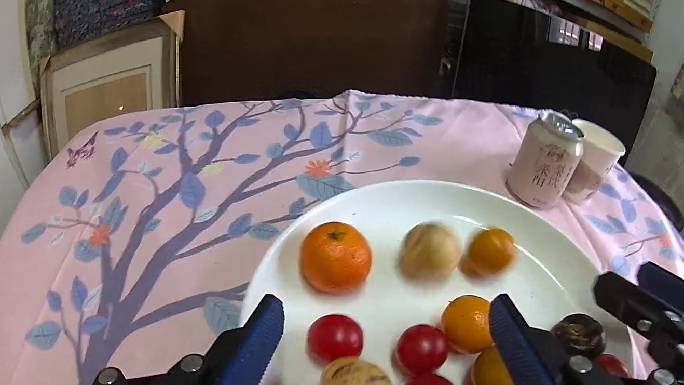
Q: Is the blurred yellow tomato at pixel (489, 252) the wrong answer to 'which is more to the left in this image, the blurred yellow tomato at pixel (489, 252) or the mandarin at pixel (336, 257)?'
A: yes
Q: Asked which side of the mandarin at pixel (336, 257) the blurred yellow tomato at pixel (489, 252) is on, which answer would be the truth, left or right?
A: right
